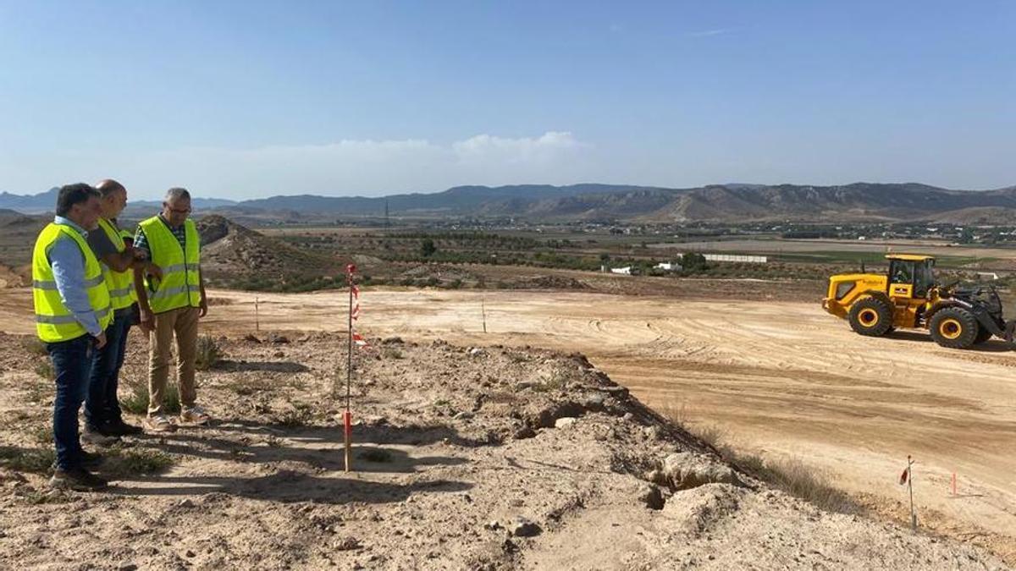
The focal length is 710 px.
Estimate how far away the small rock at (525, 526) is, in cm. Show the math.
Edge pixels: (510, 528), (542, 530)
Real size: about 20.9 cm
Apparent size = sqrt((542 - 510)^2 + (530 - 528)^2) = 32 px
Distance = focal length * real size / apparent size = 710 * 20.9 / 32 = 463.7 cm
